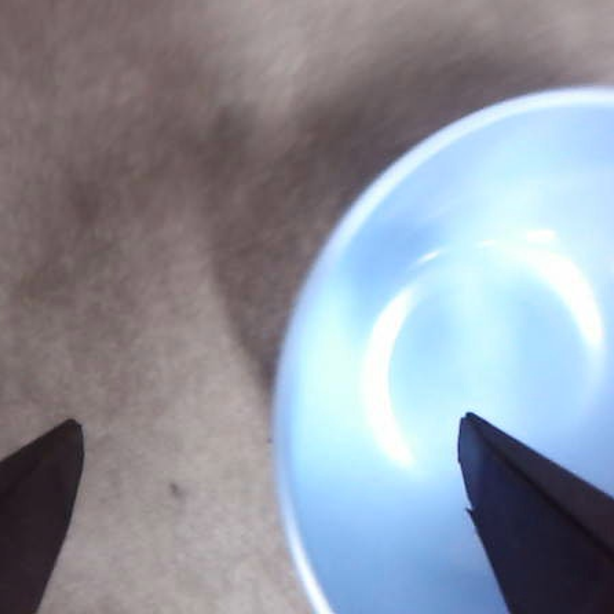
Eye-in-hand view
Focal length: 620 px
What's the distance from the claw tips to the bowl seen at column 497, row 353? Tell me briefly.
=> The gap is 77 millimeters.
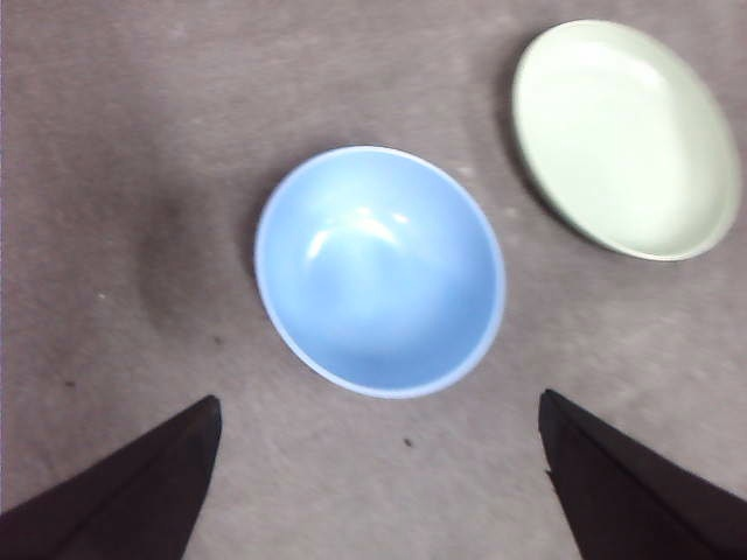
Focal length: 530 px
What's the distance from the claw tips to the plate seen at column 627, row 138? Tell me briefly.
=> The gap is 391 millimeters.
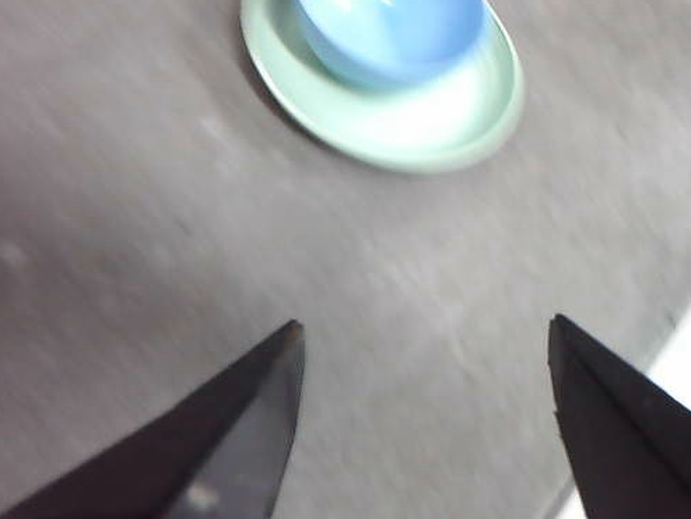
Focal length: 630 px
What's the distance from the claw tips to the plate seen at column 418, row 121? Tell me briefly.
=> The gap is 333 millimeters.
